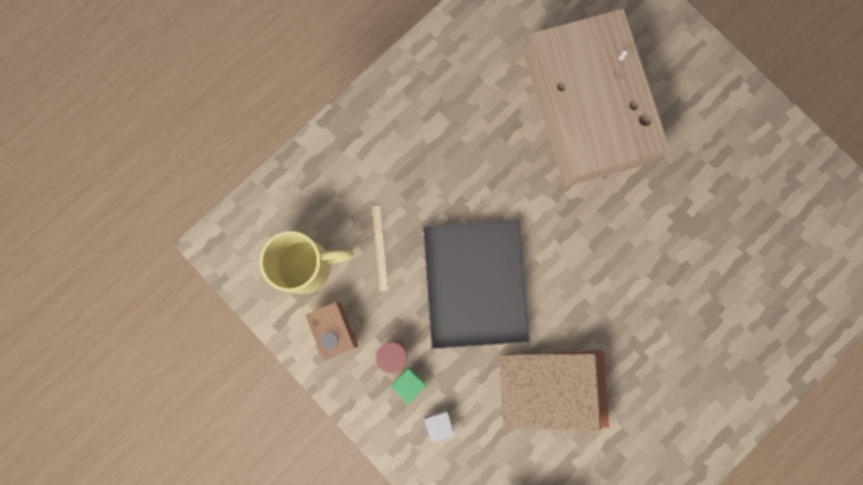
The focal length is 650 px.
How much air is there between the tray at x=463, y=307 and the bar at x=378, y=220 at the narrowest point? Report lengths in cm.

approximately 5.2 centimeters

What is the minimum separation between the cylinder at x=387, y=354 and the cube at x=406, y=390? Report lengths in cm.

approximately 0.6 centimeters

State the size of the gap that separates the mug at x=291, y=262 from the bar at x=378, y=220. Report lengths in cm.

approximately 3.9 centimeters

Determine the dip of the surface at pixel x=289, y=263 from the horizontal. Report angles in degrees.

approximately 0°

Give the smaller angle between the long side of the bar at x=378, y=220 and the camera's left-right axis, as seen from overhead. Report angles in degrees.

approximately 84°

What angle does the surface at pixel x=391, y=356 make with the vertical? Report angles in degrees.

approximately 90°

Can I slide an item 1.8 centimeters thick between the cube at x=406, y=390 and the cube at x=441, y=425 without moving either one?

yes

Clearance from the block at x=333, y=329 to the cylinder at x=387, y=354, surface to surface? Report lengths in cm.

approximately 2.8 centimeters

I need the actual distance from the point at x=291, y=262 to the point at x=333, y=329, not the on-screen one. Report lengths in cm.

approximately 11.6 centimeters

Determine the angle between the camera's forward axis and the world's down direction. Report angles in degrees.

approximately 6°

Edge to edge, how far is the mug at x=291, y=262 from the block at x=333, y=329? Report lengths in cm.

approximately 2.7 centimeters

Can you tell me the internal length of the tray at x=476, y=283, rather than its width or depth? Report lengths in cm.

approximately 15.7 centimeters

